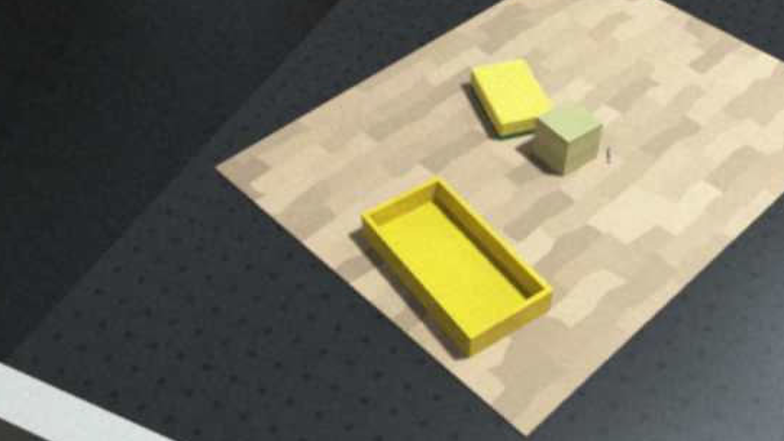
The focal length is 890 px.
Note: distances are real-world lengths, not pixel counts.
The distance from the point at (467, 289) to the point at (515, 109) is 8.8 inches.
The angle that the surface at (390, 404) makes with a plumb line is 90 deg.
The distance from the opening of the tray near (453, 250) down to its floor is 0.9 inches.
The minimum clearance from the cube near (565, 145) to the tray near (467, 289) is 4.5 inches.
